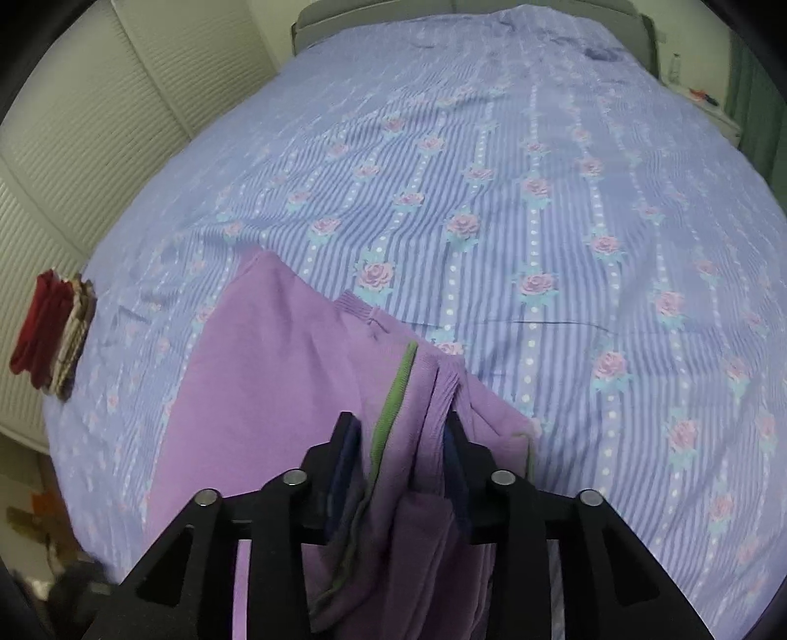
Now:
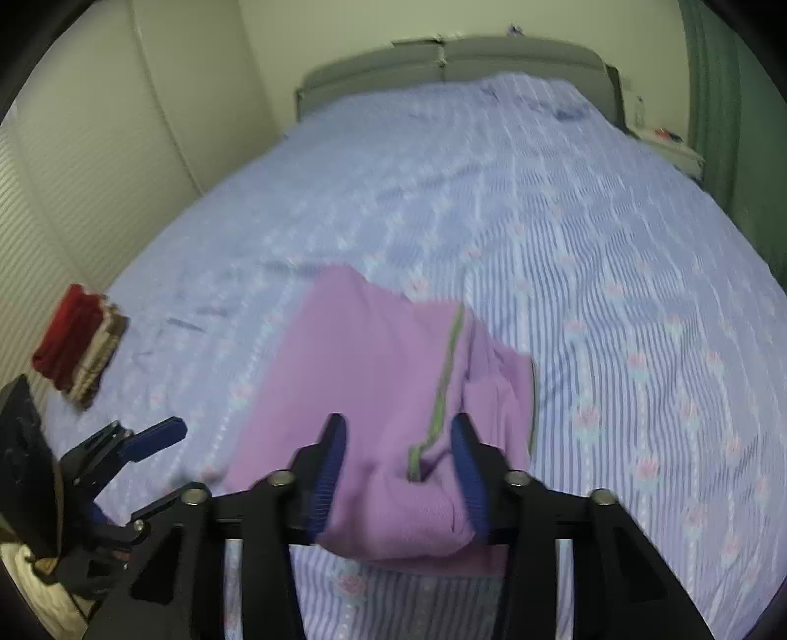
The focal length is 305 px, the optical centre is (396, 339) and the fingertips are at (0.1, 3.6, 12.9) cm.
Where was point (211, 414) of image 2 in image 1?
[149, 432]
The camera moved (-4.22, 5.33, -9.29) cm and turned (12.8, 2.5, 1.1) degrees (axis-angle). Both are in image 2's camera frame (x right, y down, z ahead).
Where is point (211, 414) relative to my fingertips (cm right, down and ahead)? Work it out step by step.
Same point in image 1: (149, 432)
Lens distortion: too large to triangulate
Depth ≈ 25.0 cm
Right of the camera ≈ -17.9 cm
Down from the camera ≈ 7.3 cm
Offset = (right, down, depth) - fingertips = (-17.9, 7.3, 25.0) - (0.1, 3.6, 12.9) = (-18.0, 3.7, 12.1) cm
Is that point where the fingertips would close? no
